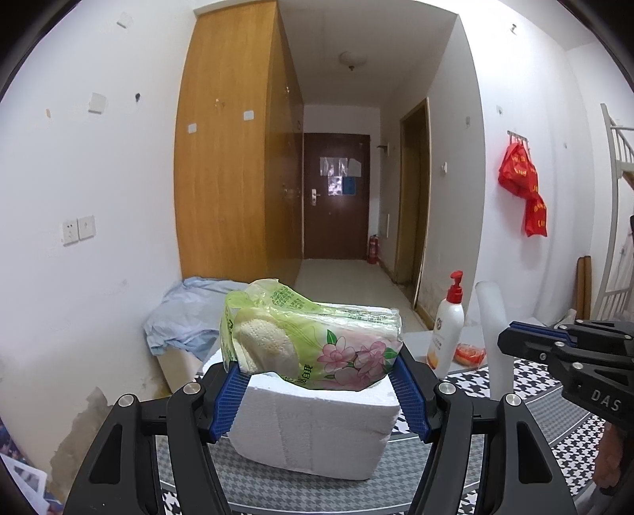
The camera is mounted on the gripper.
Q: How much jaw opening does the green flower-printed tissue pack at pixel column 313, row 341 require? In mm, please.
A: 39
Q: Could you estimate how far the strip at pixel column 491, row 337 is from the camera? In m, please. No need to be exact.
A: 0.14
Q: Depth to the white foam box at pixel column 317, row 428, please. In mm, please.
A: 187
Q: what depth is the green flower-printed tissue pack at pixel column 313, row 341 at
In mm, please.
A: 97
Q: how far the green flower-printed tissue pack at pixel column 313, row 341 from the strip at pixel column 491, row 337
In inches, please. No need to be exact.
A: 5
